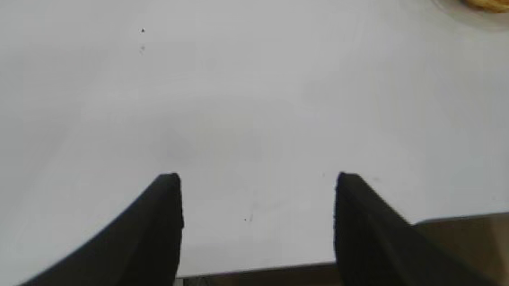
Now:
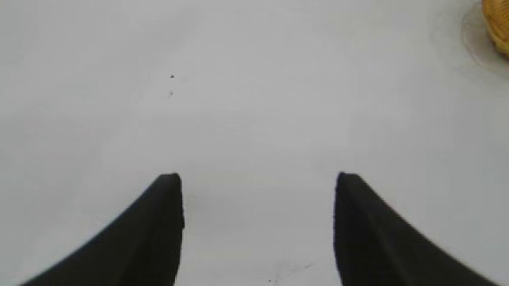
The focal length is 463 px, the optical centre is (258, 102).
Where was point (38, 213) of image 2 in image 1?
[23, 169]
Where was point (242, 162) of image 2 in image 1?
[216, 112]
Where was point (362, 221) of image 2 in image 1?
on the gripper
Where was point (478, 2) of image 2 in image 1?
out of view
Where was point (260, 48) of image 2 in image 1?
out of view
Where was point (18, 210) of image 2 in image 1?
[3, 166]
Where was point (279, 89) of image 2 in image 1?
[249, 39]
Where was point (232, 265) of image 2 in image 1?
[211, 208]
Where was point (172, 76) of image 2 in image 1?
[143, 30]
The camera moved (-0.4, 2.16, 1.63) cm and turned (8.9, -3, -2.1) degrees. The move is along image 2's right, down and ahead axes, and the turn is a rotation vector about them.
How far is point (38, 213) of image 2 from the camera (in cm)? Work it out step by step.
Match in image 1: (23, 169)
Lens distortion: small
Without the rotation = (23, 169) rotated by (-8.9, 3, 2.1) degrees = (42, 234)
Shift in y = 234 - 213 = 21 px
Pixels from centre = 234 - 102 = 132 px
Depth = (focal length * move down - pixels from centre * move ahead) / shift = (463 * 2.16 - 132 * 1.63) / 21 = (1000.08 - 215.16) / 21 = 784.92 / 21 = 37.4 cm
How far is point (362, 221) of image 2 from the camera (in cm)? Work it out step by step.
Match in image 1: it moves with the camera, so can't triangulate
Depth ~ 9.7 cm
